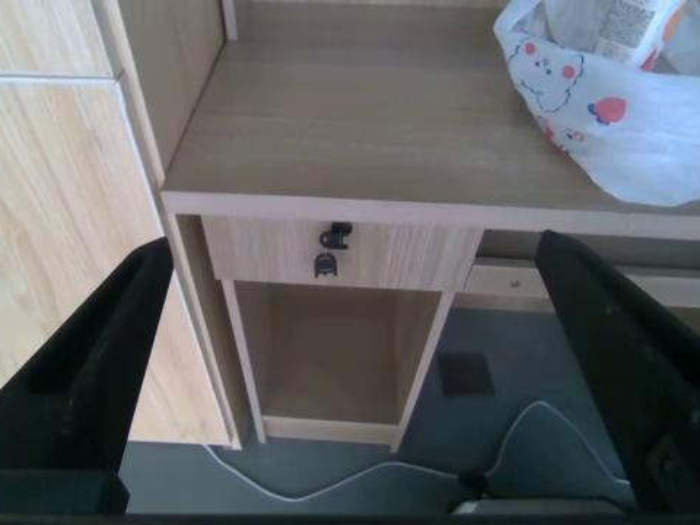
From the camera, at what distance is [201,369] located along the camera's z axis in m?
0.693

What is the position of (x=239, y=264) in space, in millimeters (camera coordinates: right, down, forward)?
(-129, 3, 542)

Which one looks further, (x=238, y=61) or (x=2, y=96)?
(x=238, y=61)

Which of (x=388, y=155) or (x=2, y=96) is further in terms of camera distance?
(x=388, y=155)

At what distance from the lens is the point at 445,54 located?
0.658 m

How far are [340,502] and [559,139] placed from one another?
0.770m

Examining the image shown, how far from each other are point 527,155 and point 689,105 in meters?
0.136

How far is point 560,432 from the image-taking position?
1.043 m

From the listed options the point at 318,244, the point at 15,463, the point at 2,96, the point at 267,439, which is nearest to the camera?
the point at 15,463

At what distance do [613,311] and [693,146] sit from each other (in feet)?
1.448

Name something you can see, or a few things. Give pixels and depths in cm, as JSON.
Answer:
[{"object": "small drawer", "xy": [409, 255], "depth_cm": 52.9}, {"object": "key", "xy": [327, 263], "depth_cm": 50.8}]

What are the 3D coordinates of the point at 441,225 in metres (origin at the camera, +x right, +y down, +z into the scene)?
(0.087, -0.035, 0.474)

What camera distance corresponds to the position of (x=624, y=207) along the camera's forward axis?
471 millimetres

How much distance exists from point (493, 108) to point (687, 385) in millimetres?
542

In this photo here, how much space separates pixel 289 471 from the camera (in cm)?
95.2

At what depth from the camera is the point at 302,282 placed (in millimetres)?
558

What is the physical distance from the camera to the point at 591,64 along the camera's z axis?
44.3cm

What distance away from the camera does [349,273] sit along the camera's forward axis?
1.802 ft
